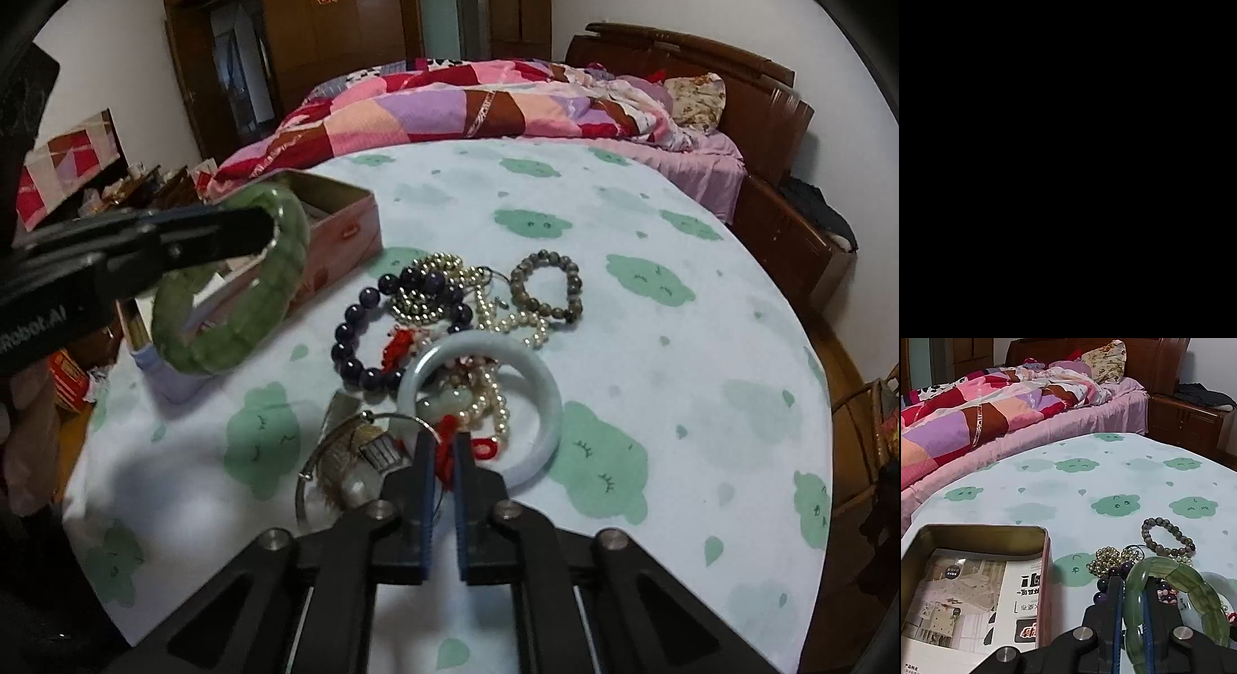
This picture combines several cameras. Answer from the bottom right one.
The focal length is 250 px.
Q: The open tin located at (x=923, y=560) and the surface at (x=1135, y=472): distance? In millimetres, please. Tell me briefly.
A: Roughly 329 mm in a straight line.
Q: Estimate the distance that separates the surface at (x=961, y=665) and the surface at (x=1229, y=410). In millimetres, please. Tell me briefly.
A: The distance is about 1771 mm.
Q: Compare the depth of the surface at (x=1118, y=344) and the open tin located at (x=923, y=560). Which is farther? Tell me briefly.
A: The surface at (x=1118, y=344) sits farther back.
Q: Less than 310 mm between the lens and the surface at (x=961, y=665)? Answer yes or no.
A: yes
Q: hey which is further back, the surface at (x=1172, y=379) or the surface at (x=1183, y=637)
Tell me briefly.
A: I think the surface at (x=1172, y=379).
